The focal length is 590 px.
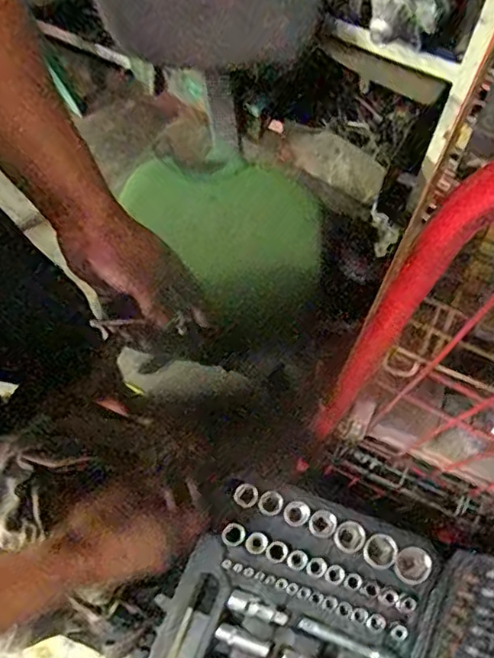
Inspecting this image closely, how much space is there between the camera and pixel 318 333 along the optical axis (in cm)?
119.2

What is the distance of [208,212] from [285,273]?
0.636 ft

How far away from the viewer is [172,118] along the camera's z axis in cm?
160.5

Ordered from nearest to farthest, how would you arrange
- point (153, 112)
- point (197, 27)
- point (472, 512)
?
point (472, 512) → point (197, 27) → point (153, 112)

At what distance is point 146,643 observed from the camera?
677 millimetres

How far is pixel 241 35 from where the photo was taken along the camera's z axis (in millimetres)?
1161

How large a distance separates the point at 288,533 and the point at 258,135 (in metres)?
0.955

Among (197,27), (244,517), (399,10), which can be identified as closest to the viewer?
(244,517)

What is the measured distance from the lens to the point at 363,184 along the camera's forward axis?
128.9 centimetres

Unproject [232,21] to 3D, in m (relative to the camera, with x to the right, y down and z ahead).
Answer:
(-0.023, -0.552, 1.156)

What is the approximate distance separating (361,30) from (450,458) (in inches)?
29.69

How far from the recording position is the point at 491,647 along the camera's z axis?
0.556m

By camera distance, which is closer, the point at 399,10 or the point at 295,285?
the point at 399,10

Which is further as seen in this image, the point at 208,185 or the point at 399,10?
the point at 208,185

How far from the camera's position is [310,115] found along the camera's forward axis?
129.8cm

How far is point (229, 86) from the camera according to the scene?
47.76 inches

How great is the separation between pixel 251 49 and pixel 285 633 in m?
1.007

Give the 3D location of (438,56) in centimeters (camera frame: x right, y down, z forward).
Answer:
(33.2, -46.4, 106.4)

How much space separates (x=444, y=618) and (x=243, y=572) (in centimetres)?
23.8

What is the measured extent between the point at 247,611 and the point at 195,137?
1.264 meters

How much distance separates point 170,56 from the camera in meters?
1.204

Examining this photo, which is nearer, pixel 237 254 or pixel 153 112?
pixel 237 254

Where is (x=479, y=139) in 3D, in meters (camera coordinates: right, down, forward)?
(0.406, -0.326, 1.052)
